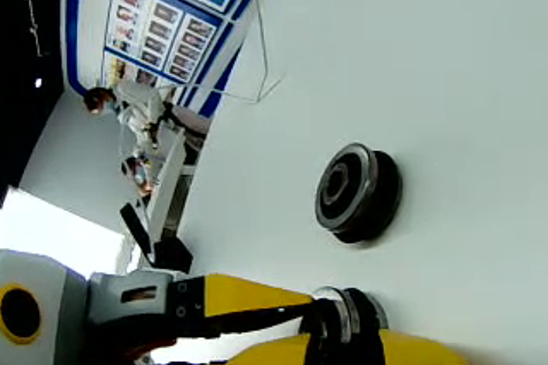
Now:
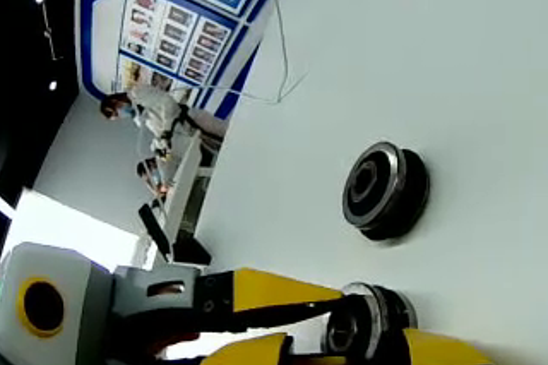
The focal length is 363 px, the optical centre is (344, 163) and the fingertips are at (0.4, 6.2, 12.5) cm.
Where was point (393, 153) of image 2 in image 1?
[364, 155]
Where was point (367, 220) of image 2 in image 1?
[338, 222]
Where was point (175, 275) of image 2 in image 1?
[148, 280]
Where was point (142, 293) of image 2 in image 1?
[117, 300]
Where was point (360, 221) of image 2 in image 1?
[332, 224]
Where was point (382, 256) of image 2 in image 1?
[354, 259]
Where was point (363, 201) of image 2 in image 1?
[335, 203]
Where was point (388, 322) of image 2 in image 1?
[359, 326]
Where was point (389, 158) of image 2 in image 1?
[361, 160]
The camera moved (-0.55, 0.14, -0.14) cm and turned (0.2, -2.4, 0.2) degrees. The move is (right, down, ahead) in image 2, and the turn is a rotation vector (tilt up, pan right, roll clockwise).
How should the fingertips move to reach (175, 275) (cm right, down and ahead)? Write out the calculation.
Match in image 1: (148, 280)
Lens distortion: too large to triangulate
Estimated depth ~ 15.5 cm
Right of the camera ~ -8.1 cm
Down from the camera ~ 5.3 cm
From the fingertips = (right, down, depth) - fingertips = (-8.1, 5.3, 15.5) - (0.4, 6.2, 12.5) = (-8.5, -0.9, 3.0) cm
Is that point where the fingertips would close? no
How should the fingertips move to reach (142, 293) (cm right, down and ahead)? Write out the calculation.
Match in image 1: (117, 300)
Lens distortion: too large to triangulate
Estimated depth ~ 14.9 cm
Right of the camera ~ -9.8 cm
Down from the camera ~ 6.3 cm
From the fingertips = (right, down, depth) - fingertips = (-9.8, 6.3, 14.9) - (0.4, 6.2, 12.5) = (-10.2, 0.1, 2.4) cm
Is that point where the fingertips would close? no
